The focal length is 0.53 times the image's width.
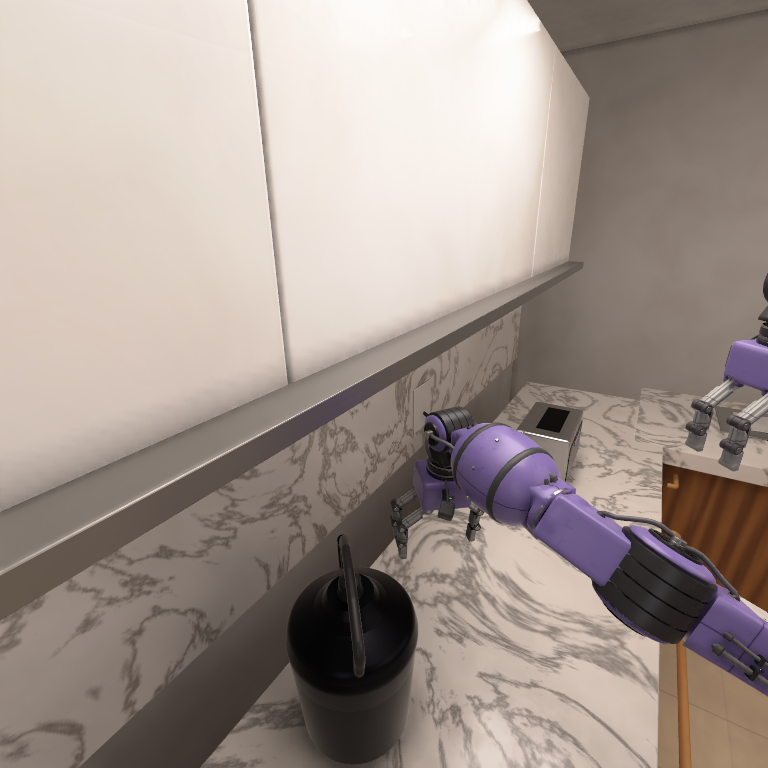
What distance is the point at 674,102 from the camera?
91.70 inches

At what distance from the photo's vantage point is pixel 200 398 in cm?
41.4

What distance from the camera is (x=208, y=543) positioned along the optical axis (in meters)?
0.85

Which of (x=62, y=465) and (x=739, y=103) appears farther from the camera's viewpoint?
(x=739, y=103)

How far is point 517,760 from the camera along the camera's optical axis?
0.70 metres

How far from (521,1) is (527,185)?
41.0 centimetres

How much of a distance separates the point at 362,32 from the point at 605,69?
106.48 inches

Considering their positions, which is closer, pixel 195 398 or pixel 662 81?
pixel 195 398

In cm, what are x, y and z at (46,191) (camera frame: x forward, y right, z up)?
(28.4, -22.7, 13.0)

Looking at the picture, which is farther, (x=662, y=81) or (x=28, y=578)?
(x=662, y=81)

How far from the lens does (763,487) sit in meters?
1.56

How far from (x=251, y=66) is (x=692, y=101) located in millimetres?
2887

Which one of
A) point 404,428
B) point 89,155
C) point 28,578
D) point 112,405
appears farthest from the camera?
point 404,428

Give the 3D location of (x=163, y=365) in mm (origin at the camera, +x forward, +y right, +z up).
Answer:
(376, -196, 16)

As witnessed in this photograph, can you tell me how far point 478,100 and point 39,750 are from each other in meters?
1.34

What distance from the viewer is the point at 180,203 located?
14.31 inches

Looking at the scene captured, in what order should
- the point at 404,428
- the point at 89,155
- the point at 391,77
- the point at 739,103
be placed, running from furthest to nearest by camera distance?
the point at 739,103 > the point at 404,428 > the point at 391,77 > the point at 89,155

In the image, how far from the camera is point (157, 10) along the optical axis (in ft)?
1.06

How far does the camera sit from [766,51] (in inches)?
82.45

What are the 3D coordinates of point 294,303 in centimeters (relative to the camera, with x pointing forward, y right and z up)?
(50.1, -10.6, 9.6)

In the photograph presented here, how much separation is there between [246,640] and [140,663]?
51.4 cm

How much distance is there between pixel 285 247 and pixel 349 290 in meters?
0.13

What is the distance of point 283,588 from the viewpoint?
1.32 metres
